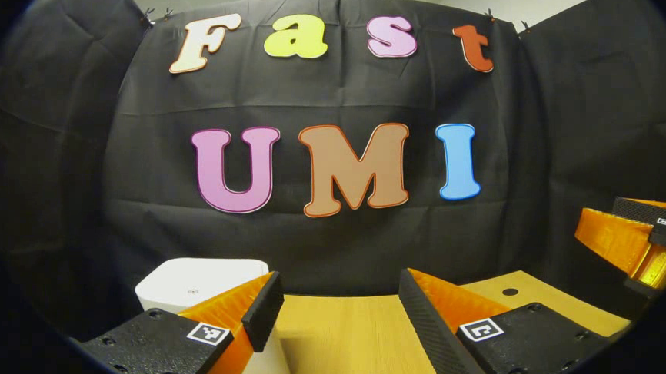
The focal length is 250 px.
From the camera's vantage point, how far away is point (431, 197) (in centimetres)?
72.9

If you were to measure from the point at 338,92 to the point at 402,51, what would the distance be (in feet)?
0.949

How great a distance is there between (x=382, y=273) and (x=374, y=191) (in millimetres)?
321

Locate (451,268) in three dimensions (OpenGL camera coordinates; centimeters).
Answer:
(40.8, -34.0, -74.6)

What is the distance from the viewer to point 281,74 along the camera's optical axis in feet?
2.275

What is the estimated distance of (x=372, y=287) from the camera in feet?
2.506

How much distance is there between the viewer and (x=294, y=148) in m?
0.702

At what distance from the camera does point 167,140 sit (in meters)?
0.689

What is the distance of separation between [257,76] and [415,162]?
1.975 ft

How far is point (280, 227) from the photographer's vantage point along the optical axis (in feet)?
2.396

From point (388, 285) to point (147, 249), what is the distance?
881mm

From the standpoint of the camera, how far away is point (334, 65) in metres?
0.695

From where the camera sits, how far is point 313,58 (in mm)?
694

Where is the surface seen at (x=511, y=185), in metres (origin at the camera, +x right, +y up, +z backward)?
(0.608, -0.016, -0.671)

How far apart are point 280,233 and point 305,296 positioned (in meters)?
0.264

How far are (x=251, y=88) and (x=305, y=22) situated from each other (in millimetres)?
352

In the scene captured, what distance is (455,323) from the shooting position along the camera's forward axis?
8.5 cm

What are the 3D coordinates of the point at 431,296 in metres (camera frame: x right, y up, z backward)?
(0.054, -0.072, -0.118)
